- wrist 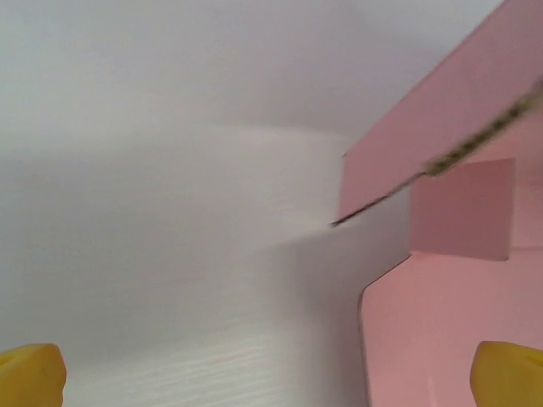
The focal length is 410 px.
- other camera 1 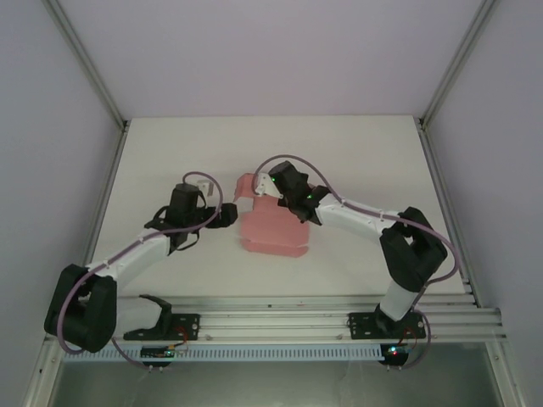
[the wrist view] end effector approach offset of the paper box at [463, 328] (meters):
0.103
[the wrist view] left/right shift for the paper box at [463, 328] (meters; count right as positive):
0.111
